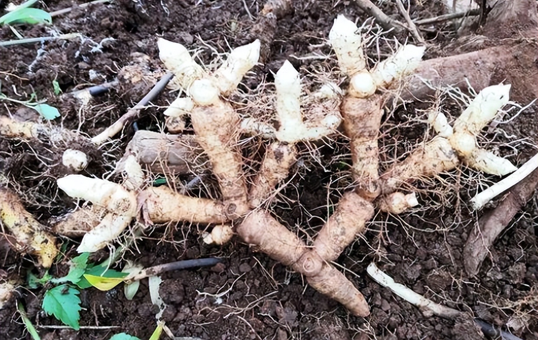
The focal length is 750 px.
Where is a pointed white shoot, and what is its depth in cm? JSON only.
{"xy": [288, 102], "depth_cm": 45.9}
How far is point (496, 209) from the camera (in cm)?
52.3
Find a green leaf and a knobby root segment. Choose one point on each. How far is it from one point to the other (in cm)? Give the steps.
Green leaf: pixel (99, 273), depth ≈ 50.1 cm
Knobby root segment: pixel (300, 259), depth ≈ 49.3 cm
Gap in the image plane ≈ 13.3 cm
Depth gap = 50.1 − 49.3 = 0.8 cm
Straight-line distance = √(gap in the image plane² + depth gap²) = √(13.3² + 0.8²) = 13.3 cm
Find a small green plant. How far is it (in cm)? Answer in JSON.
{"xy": [71, 286], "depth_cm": 50.5}
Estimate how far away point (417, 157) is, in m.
0.496
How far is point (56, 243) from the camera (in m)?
0.520
